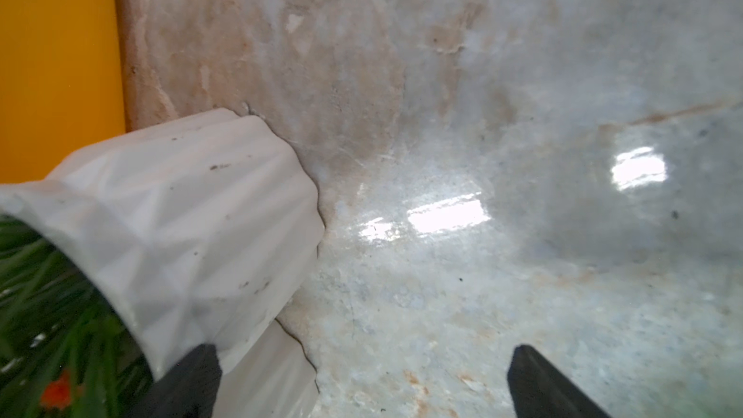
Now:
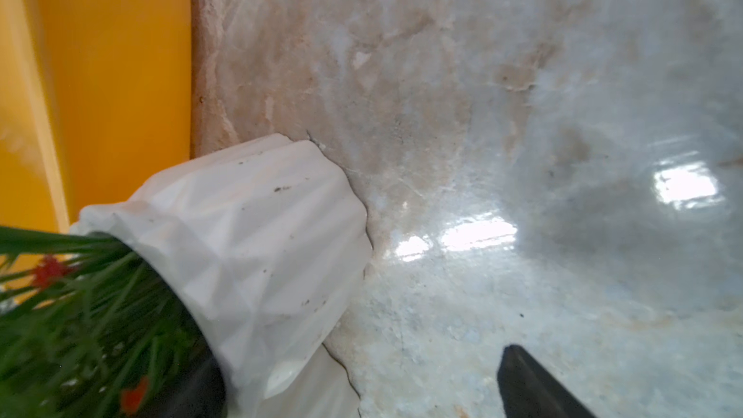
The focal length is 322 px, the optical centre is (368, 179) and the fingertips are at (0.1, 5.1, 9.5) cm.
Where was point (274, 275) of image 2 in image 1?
[207, 258]
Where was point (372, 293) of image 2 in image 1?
[321, 266]
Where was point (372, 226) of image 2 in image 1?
[317, 201]
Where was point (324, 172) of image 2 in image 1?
[271, 148]
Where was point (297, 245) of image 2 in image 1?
[234, 226]
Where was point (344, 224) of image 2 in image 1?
[292, 203]
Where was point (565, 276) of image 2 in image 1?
[499, 238]
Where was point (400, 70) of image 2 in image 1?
[333, 33]
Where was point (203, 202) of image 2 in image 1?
[126, 181]
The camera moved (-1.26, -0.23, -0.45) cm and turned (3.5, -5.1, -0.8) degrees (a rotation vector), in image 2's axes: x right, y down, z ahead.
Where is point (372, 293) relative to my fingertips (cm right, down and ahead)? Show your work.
In image 1: (321, 266)
Lens distortion: small
Without the rotation = (321, 266) rotated by (-3.5, 5.1, 0.8) degrees = (348, 286)
Parallax in x = 348 - 372 = -24 px
Pixels from centre = 348 - 368 = -20 px
Depth = (focal length * move right - pixels from centre * move ahead) / parallax = (322 * (-1.26) - (-20) * (-0.45)) / (-24) = (-405.72 - 9) / (-24) = -414.72 / (-24) = 17.3 cm
Right of the camera ~ 0.2 cm
Down from the camera ~ 5.7 cm
Offset = (right, down, depth) - fingertips = (0.2, 5.7, 17.3) - (0.1, 5.1, 9.5) = (0.1, 0.6, 7.8) cm
Between the fingers? no
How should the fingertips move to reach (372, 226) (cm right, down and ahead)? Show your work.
In image 1: (317, 201)
Lens distortion: small
Without the rotation = (317, 201) rotated by (-3.5, 5.1, 0.8) degrees = (345, 220)
Parallax in x = 345 - 372 = -27 px
Pixels from centre = 345 - 368 = -23 px
Depth = (focal length * move right - pixels from centre * move ahead) / parallax = (322 * (-1.26) - (-23) * (-0.45)) / (-27) = (-405.72 - 10.35) / (-27) = -416.07 / (-27) = 15.4 cm
Right of the camera = (x - centre x) * depth / focal length = (372 - 368) * 15.4 / 322 = 0.2 cm
Down from the camera = (y - centre y) * depth / focal length = (226 - 179) * 15.4 / 322 = 2.2 cm
Offset = (right, down, depth) - fingertips = (0.2, 2.2, 15.4) - (0.1, 5.1, 9.5) = (0.1, -2.9, 5.9) cm
Between the fingers? no
